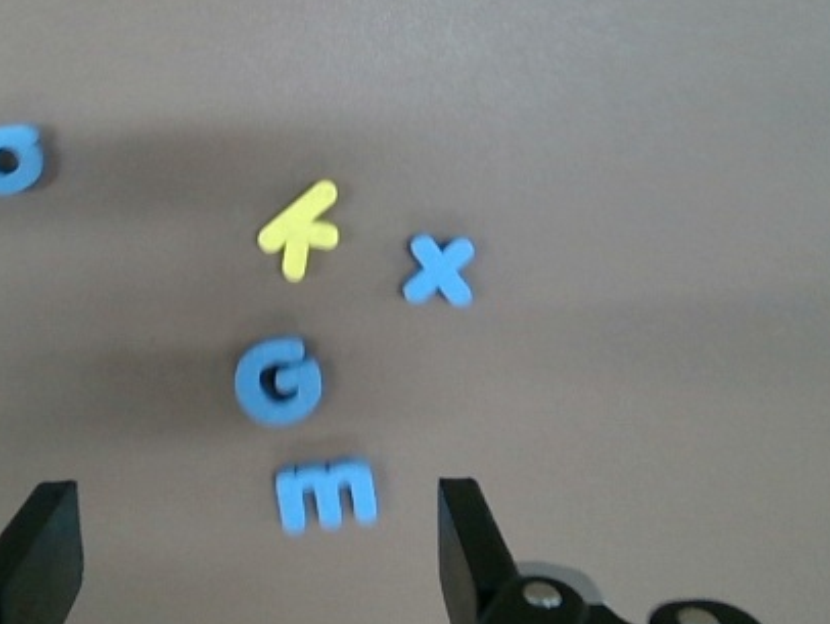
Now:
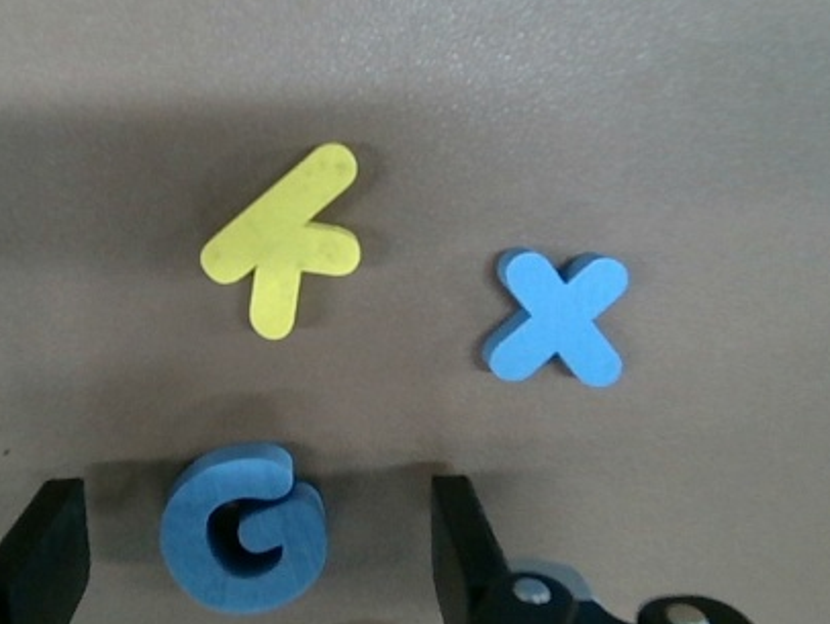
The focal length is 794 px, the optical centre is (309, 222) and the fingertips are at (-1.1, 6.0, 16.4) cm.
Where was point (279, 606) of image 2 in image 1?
[297, 422]
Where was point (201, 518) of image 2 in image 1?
[256, 373]
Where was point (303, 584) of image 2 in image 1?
[309, 409]
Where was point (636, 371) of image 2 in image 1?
[480, 299]
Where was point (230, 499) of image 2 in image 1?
[271, 363]
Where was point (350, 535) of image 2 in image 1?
[333, 382]
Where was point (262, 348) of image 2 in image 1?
[288, 286]
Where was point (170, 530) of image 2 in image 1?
[240, 381]
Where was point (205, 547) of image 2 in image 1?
[258, 389]
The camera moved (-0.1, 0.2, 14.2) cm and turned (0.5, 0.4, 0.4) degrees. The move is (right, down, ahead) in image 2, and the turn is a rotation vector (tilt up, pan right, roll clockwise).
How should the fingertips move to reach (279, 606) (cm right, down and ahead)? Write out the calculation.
Match in image 1: (297, 422)
Lens distortion: small
With the camera's turn undone = (297, 422) rotated by (-0.5, -0.4, -0.4) degrees = (293, 430)
Parallax in y = 430 - 606 = -176 px
Pixels from centre = 430 - 222 = 208 px
Depth = (focal length * move down - pixels from centre * move ahead) / parallax = (794 * 0.2 - 208 * 14.2) / (-176) = (158.8 - 2953.6) / (-176) = -2794.8 / (-176) = 15.9 cm
Right of the camera = (x - centre x) * depth / focal length = (279 - 309) * 15.9 / 794 = -0.6 cm
Down from the camera = (y - centre y) * depth / focal length = (606 - 222) * 15.9 / 794 = 7.7 cm
From the fingertips = (right, down, depth) - fingertips = (-0.6, 7.7, 15.9) - (-1.1, 6.0, 16.4) = (0.5, 1.7, -0.5) cm
Would closing now pinch that exact spot? maybe
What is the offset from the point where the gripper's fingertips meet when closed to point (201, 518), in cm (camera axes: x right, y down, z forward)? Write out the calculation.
Match in image 1: (256, 373)
Lens distortion: small
With the camera's turn undone = (256, 373) rotated by (-0.5, -0.4, -0.4) degrees = (251, 381)
Parallax in y = 381 - 518 = -137 px
Pixels from centre = 381 - 222 = 159 px
Depth = (focal length * move down - pixels from centre * move ahead) / parallax = (794 * 0.2 - 159 * 14.2) / (-137) = (158.8 - 2257.8) / (-137) = -2099 / (-137) = 15.3 cm
Right of the camera = (x - centre x) * depth / focal length = (201 - 309) * 15.3 / 794 = -2.1 cm
Down from the camera = (y - centre y) * depth / focal length = (518 - 222) * 15.3 / 794 = 5.7 cm
From the fingertips = (right, down, depth) - fingertips = (-2.1, 5.7, 15.3) - (-1.1, 6.0, 16.4) = (-1.0, -0.3, -1.1) cm
Would closing now pinch that exact spot? yes
